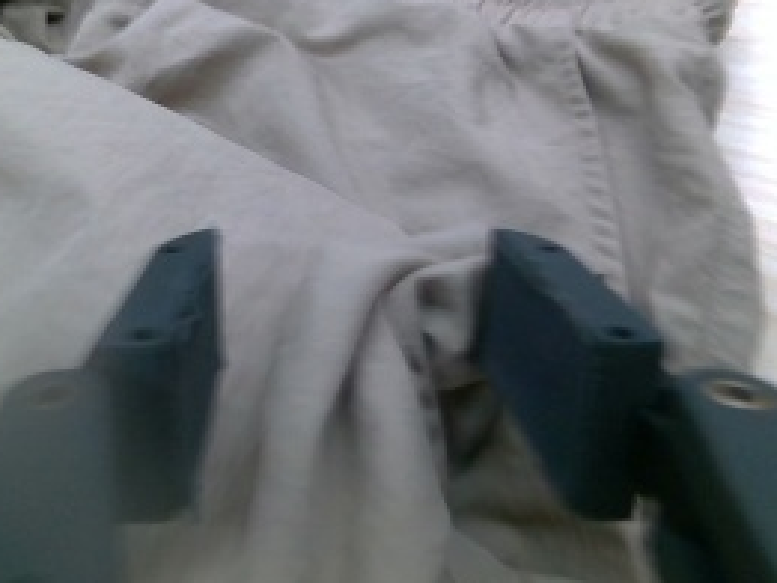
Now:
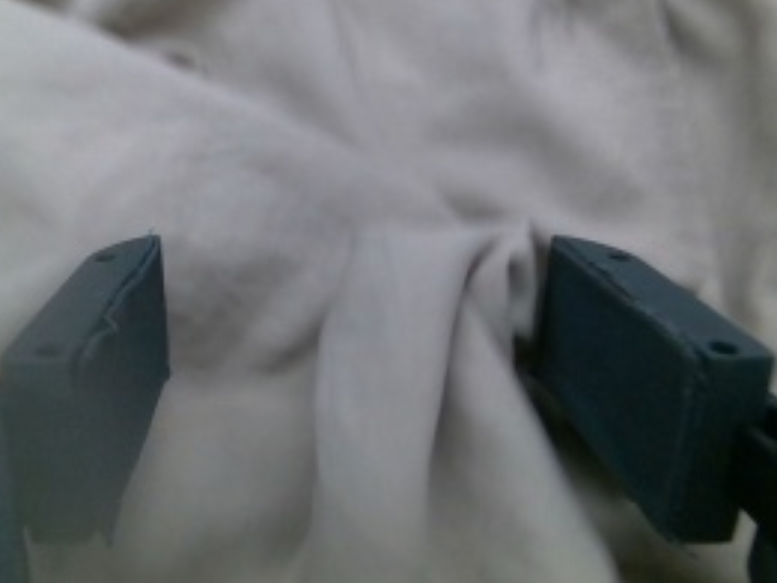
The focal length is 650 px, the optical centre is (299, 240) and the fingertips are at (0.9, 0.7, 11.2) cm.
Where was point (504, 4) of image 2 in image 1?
[453, 71]
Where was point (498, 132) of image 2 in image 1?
[449, 173]
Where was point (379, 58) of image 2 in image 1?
[353, 120]
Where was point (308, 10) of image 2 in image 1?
[294, 85]
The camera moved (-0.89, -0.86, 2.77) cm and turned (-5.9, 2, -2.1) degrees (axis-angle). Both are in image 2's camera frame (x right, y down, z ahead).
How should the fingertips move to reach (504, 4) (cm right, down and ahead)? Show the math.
Same point in image 1: (453, 71)
Lens distortion: small
With the camera's turn undone = (453, 71) rotated by (5.9, -2, 2.1) degrees = (441, 5)
Shift in x = 441 − 504 = -63 px
Pixels from centre = 441 − 299 = 142 px
Depth = (focal length × move right − pixels from centre × move ahead) ÷ shift = (650 × (-0.89) − 142 × 2.77) ÷ (-63) = (-578.5 − 393.34) ÷ (-63) = -971.84 ÷ (-63) = 15.4 cm
Right of the camera = (x − centre x) × depth ÷ focal length = (504 − 299) × 15.4 ÷ 650 = 4.9 cm
Down from the camera = (y − centre y) × depth ÷ focal length = (4 − 240) × 15.4 ÷ 650 = -5.6 cm
From the fingertips = (right, down, depth) − fingertips = (4.9, -5.6, 15.4) − (0.9, 0.7, 11.2) = (4.0, -6.3, 4.2) cm
Between the fingers? no
